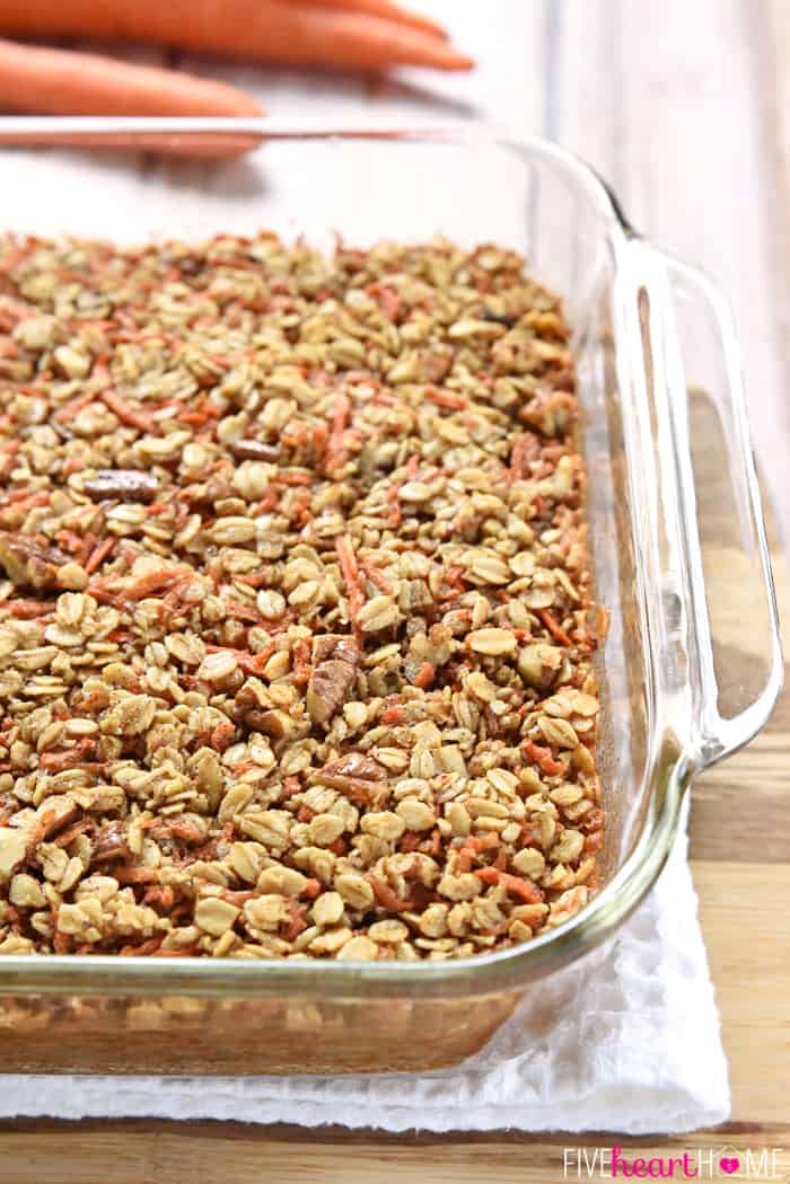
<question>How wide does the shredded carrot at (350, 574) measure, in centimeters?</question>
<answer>0.3</answer>
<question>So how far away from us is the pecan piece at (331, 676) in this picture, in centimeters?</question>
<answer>45.4</answer>
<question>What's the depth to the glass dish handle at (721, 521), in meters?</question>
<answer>0.484</answer>
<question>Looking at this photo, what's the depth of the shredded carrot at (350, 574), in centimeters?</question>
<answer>47.3</answer>
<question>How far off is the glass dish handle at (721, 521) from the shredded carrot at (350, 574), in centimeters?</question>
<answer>8.2</answer>
